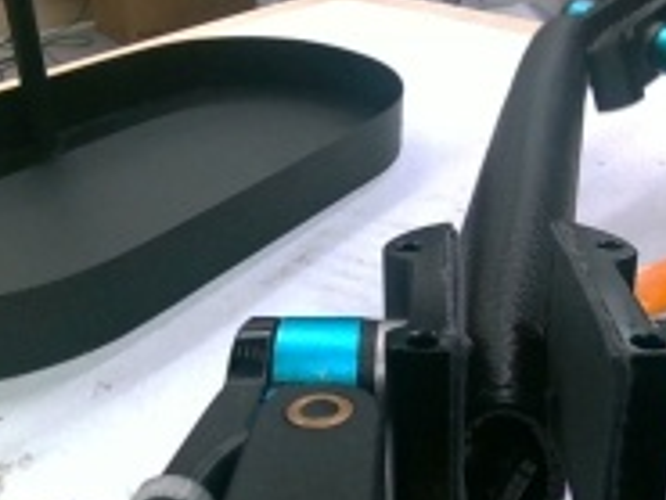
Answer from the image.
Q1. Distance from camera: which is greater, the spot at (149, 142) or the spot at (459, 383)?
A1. the spot at (149, 142)

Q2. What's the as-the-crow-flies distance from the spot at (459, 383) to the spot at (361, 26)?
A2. 556mm

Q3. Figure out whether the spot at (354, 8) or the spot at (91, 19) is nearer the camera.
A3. the spot at (354, 8)

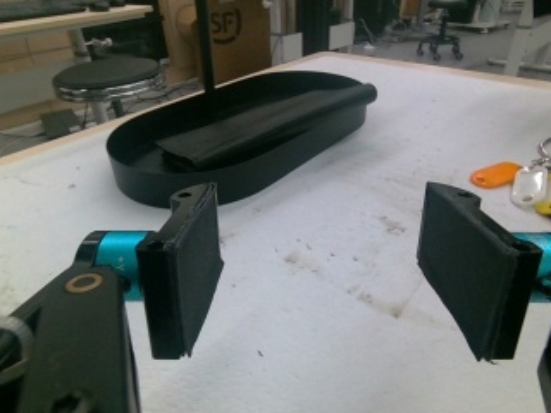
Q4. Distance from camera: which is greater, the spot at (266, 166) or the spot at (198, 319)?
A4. the spot at (266, 166)

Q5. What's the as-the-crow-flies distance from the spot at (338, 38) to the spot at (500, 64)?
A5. 1517mm

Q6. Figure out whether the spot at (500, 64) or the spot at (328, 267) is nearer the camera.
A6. the spot at (328, 267)

